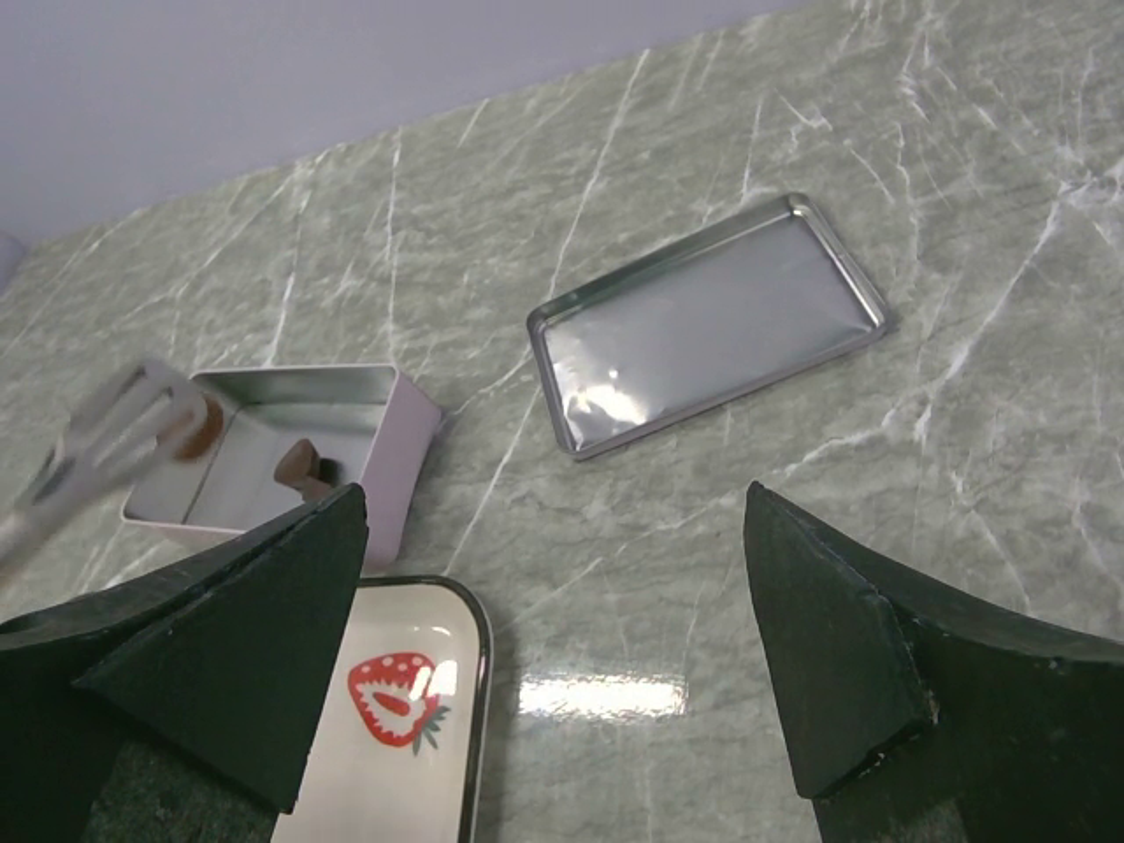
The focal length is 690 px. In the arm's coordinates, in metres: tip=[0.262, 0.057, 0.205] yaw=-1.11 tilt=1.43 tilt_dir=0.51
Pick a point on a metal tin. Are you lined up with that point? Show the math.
Metal tin: at (759, 297)
Spot straight below the gripper: (735, 675)
Gap right in the picture ≈ 0.039 m
Gap up in the picture ≈ 0.211 m
Picture right, in the arm's axes = (cos(yaw), sin(yaw)) = (cos(-1.11), sin(-1.11)) = (0.445, -0.896)
Picture up, in the arm's axes = (-sin(yaw), cos(yaw)) = (0.896, 0.445)
Move = gap right * picture right + gap up * picture up = 0.039 * (0.445, -0.896) + 0.211 * (0.896, 0.445) = (0.206, 0.059) m
Target = tip + move = (0.262, 0.057) + (0.206, 0.059) = (0.468, 0.116) m
Length of the move = sqrt(0.206^2 + 0.059^2) = 0.214 m
Lined up (within 0.02 m)? 0.214 >= 0.02, so no
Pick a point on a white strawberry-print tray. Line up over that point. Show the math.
White strawberry-print tray: at (392, 773)
Spot straight below the gripper: (735, 675)
Gap right in the picture ≈ -0.173 m
Gap up in the picture ≈ -0.037 m
Picture right, in the arm's axes = (cos(yaw), sin(yaw)) = (cos(-1.11), sin(-1.11)) = (0.445, -0.896)
Picture up, in the arm's axes = (-sin(yaw), cos(yaw)) = (0.896, 0.445)
Move = gap right * picture right + gap up * picture up = -0.173 * (0.445, -0.896) + (-0.037) * (0.896, 0.445) = (-0.110, 0.139) m
Target = tip + move = (0.262, 0.057) + (-0.110, 0.139) = (0.152, 0.196) m
Length of the move = sqrt((-0.110)^2 + 0.139^2) = 0.177 m
Lined up before the move (within 0.02 m)? 0.177 >= 0.02, so no
